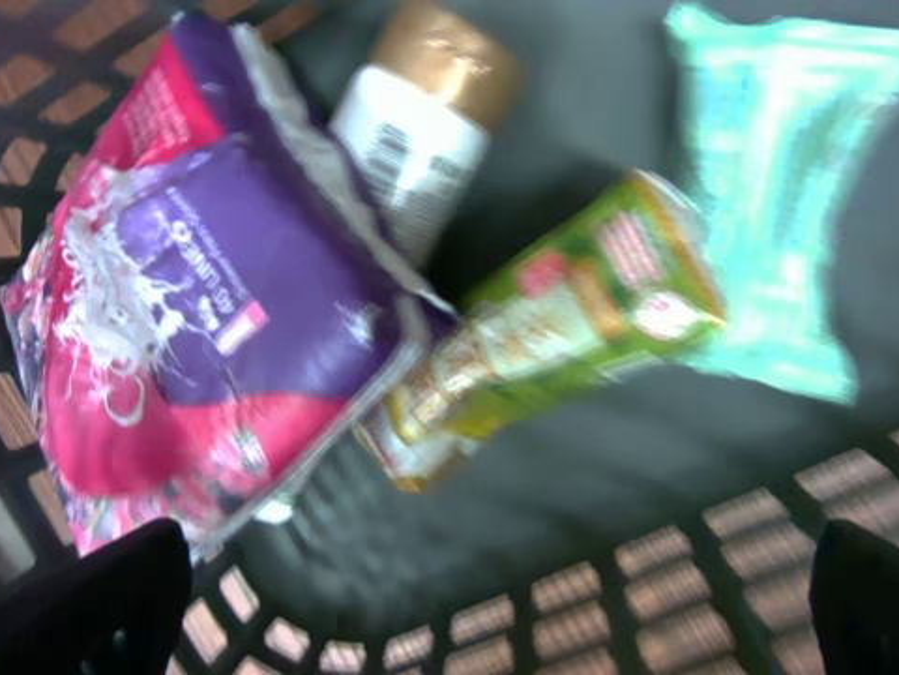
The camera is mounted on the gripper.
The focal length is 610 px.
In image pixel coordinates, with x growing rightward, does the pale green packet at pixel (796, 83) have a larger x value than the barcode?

yes

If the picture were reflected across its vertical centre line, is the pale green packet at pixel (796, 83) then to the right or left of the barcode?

left

